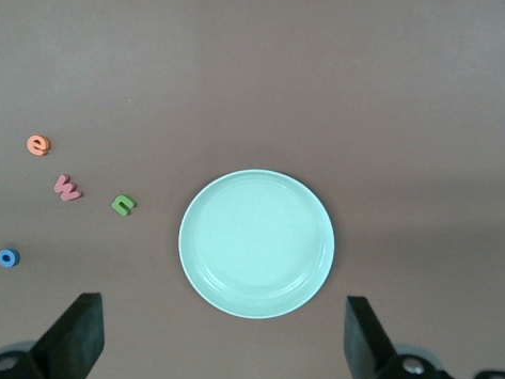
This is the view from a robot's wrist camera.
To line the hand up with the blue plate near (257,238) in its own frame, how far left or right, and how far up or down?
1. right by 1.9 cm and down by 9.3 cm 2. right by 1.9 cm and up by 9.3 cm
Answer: 1. right by 1.9 cm and down by 9.3 cm
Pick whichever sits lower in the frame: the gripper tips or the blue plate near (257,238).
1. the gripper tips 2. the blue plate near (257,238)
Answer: 1. the gripper tips
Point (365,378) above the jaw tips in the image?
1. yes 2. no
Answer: 2. no
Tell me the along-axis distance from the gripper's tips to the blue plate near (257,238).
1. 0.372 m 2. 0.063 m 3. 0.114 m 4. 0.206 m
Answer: 1. 0.372 m
